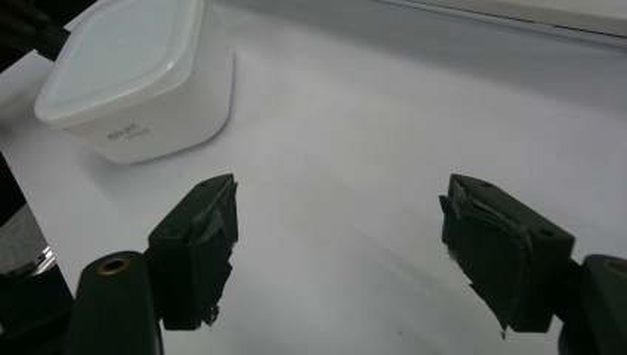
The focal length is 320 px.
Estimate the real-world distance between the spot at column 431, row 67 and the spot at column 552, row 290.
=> About 17.0 cm.
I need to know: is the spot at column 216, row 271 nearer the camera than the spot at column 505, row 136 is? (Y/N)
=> Y.
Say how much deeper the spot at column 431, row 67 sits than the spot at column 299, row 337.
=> About 5.5 cm.
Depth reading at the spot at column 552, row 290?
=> About 6.8 cm.
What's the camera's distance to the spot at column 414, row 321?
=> About 14.1 cm.
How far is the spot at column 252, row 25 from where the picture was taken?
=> About 29.1 cm.
